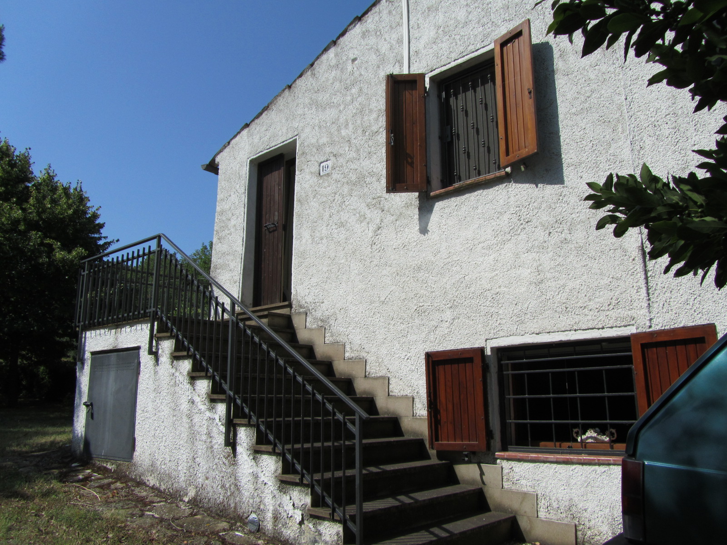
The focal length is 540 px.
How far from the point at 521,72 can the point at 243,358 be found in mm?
3608

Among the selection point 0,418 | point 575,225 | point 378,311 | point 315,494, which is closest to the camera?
point 315,494

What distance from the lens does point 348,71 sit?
688 cm

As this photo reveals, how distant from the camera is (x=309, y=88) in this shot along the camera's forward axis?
7.37 m

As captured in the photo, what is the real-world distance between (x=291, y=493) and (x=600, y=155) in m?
3.69

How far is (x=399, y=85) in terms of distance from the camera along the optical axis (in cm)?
599

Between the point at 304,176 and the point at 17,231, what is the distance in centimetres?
1182

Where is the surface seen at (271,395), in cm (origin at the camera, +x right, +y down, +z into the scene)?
(-87, 116, 511)

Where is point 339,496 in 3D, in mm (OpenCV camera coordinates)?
(-178, 1637, 3955)

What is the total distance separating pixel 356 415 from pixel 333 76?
16.2 feet

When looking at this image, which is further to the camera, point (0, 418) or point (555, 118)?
point (0, 418)

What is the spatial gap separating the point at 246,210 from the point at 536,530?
551 cm

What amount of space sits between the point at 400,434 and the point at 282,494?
153 cm

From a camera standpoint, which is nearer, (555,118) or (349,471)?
(349,471)

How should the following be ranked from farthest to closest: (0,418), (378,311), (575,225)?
(0,418)
(378,311)
(575,225)

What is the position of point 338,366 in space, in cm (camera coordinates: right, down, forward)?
(-28, 105, 600)

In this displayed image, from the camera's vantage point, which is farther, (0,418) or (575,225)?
(0,418)

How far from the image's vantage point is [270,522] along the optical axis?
4.09 meters

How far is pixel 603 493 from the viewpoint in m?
3.97

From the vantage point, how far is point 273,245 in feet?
24.9

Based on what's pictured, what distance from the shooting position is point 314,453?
4258mm

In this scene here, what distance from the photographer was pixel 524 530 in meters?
4.34

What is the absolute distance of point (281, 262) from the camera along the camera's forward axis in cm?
742
